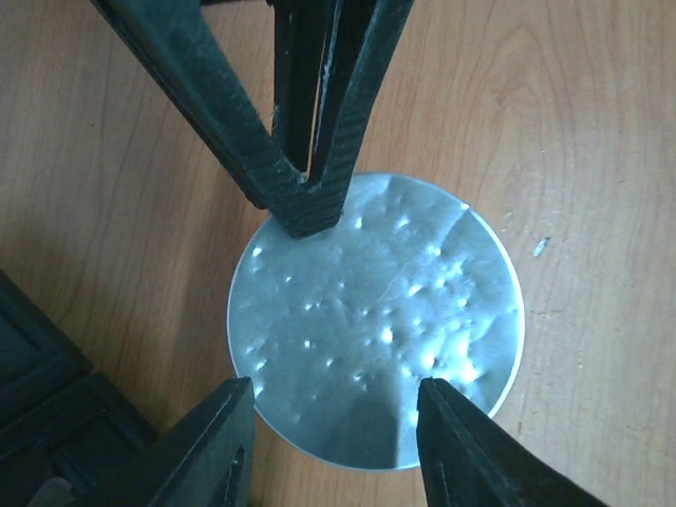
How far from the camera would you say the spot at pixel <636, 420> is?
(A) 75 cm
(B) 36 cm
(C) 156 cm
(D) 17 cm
D
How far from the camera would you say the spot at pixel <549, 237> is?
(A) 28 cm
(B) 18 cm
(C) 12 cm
B
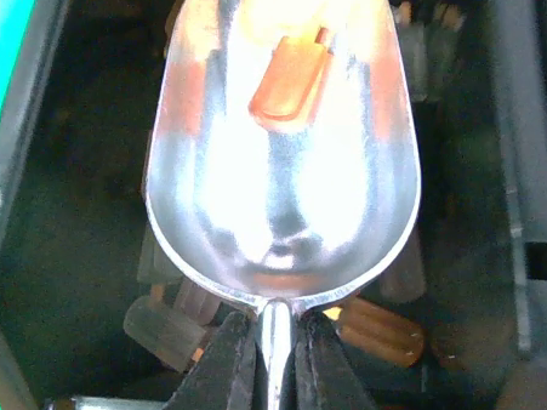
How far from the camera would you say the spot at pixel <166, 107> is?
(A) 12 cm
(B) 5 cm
A
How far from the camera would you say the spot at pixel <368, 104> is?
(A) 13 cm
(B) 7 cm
A
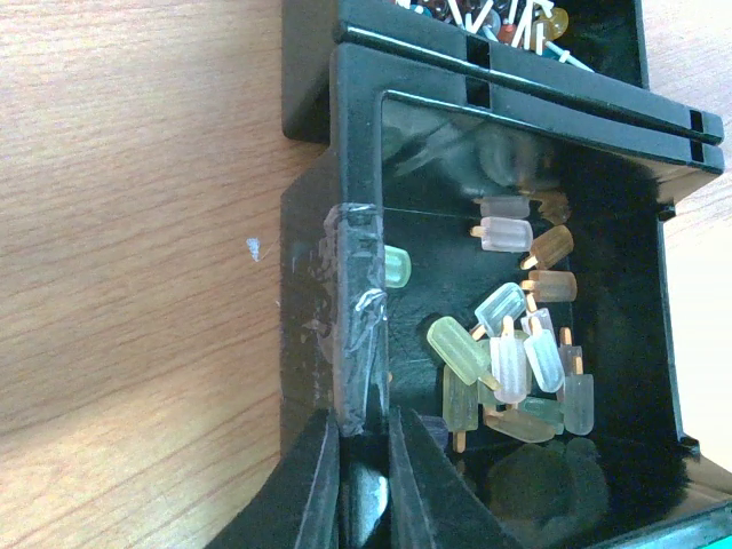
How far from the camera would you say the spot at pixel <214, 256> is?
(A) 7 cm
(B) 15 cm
B
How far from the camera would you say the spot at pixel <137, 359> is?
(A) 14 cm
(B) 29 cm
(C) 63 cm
A
